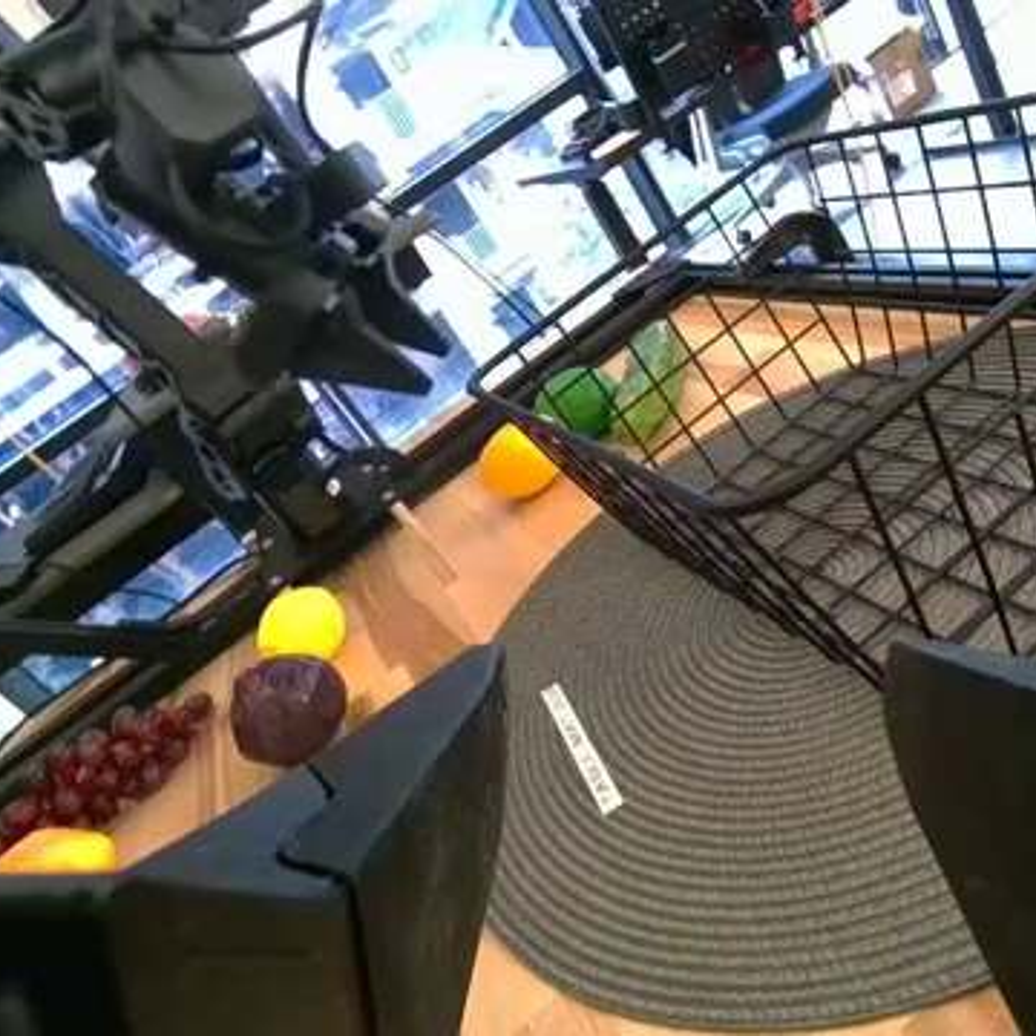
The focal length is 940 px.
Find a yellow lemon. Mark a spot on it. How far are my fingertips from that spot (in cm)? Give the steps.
Where the fingertips would meet: at (708, 678), depth ≈ 10.9 cm
Yellow lemon: at (300, 623), depth ≈ 59.3 cm
Forward = object depth - fingertip depth = 59.3 - 10.9 = 48.4 cm
Right of the fingertips ≈ -21.2 cm
Down from the fingertips ≈ 4.7 cm
Straight-line distance = √(forward² + right² + down²) = √(48.4² + (-21.2)² + 4.7²) = 53.0 cm
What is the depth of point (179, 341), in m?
0.671
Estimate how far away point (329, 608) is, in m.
0.615
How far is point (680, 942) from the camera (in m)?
0.292
